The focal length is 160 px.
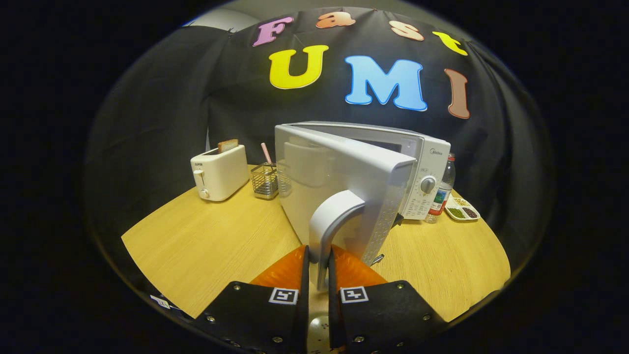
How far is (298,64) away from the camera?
564 millimetres

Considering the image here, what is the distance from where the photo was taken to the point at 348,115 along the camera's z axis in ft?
2.044

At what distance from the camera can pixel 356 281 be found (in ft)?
0.272

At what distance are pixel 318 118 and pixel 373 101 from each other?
0.846 feet

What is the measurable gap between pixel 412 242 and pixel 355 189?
0.299 m

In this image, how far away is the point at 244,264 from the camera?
25.5 cm

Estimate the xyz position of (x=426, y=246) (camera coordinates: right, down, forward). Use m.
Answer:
(0.247, 0.166, 0.284)

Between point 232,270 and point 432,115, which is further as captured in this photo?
point 432,115

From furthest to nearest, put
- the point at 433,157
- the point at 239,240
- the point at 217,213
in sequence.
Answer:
the point at 217,213 → the point at 239,240 → the point at 433,157

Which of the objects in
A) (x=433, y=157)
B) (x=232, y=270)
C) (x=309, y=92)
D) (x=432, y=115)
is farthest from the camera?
(x=309, y=92)

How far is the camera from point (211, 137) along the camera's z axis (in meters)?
0.841

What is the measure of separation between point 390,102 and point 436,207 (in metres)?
0.495

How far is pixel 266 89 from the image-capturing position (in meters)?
0.650

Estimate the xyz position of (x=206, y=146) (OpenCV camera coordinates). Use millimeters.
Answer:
(-740, -277, 849)

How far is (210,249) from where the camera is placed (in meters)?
0.276

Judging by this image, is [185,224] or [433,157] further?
[185,224]

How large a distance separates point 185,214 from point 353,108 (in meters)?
0.781

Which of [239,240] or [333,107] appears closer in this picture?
[239,240]

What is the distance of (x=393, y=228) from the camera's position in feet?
1.160

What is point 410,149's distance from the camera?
11.45 inches

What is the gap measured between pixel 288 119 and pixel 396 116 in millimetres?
487

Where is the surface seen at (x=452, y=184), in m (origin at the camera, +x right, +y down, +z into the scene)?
(0.340, 0.003, 0.306)

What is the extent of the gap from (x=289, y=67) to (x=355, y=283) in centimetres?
89.6
